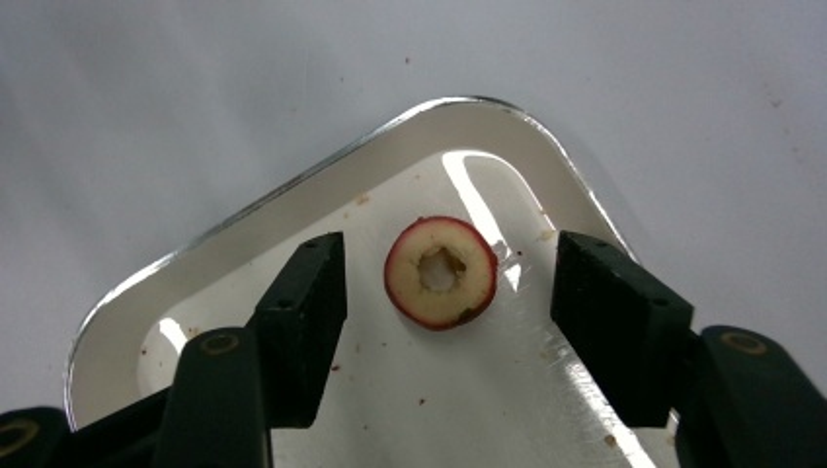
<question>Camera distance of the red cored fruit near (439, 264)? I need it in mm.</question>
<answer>Approximately 109 millimetres</answer>
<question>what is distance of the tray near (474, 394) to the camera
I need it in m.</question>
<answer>Approximately 0.119 metres</answer>
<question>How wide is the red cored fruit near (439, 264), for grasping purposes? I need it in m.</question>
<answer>Approximately 0.028 metres</answer>
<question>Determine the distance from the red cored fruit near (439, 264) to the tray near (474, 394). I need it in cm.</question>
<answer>Approximately 4.0 centimetres</answer>
